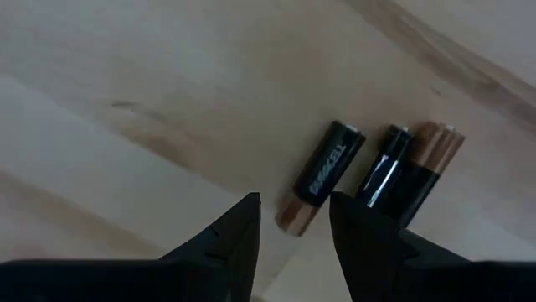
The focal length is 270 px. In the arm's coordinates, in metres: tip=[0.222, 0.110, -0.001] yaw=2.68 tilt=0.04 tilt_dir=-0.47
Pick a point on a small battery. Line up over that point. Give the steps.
Small battery: at (333, 154)
Going straight down, the gripper lands at: (296, 195)
Offset right in the picture ≈ 0.013 m
Offset up in the picture ≈ 0.018 m
Picture right, in the arm's axes = (cos(yaw), sin(yaw)) = (cos(2.68), sin(2.68)) = (-0.895, 0.445)
Picture up, in the arm's axes = (-sin(yaw), cos(yaw)) = (-0.445, -0.895)
Move = offset right × picture right + offset up × picture up = 0.013 × (-0.895, 0.445) + 0.018 × (-0.445, -0.895) = (-0.020, -0.010) m
New position = tip + move = (0.222, 0.110) + (-0.020, -0.010) = (0.202, 0.100) m
Length of the move = √((-0.020)² + (-0.010)²) = 0.022 m
Lined up to begin with (within 0.02 m)? 0.022 ≥ 0.02, so no
